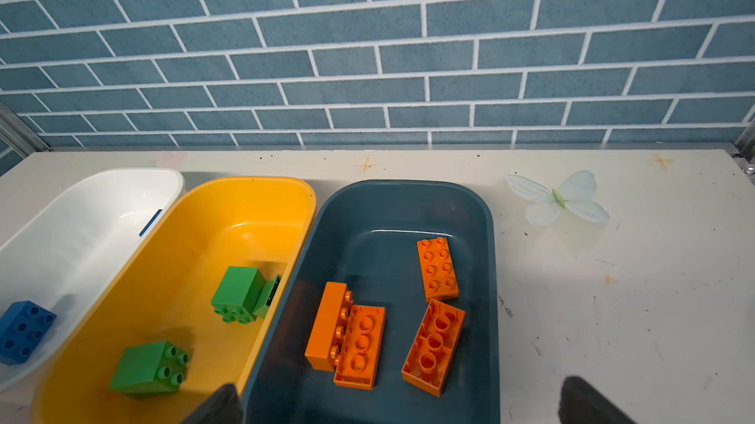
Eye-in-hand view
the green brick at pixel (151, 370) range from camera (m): 0.265
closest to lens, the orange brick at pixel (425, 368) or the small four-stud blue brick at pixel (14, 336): orange brick
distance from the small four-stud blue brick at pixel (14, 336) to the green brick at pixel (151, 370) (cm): 17.6
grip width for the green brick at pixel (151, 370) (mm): 53
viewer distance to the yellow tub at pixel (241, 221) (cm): 39.8
